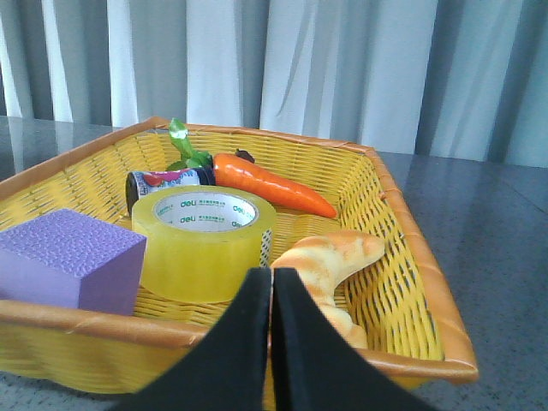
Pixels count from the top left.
If I'm looking through this camera, how far away is the purple block located at (64,255)? (Unit: m) Answer: 0.226
Using depth, how far is the tape located at (204,242) from the small printed can located at (163,181)? (Unit: m) Answer: 0.140
please estimate depth for the small printed can located at (163,181)
(Unit: m) Answer: 0.396
Verify: the tape located at (204,242) has smaller depth from the camera than the toy carrot located at (270,183). Answer: yes
delta depth the spot at pixel (437,56) vs the spot at pixel (92,316)? (Unit: m) Answer: 0.522
Let me know the depth of the spot at pixel (103,125). (Unit: m) Answer: 0.809
How far into the scene is the spot at pixel (405,86), counting from the camera? (Unit: m) Answer: 0.707
How much distance lies between the purple block located at (64,255) and the spot at pixel (400,60), point to point? (Unit: m) Answer: 0.618
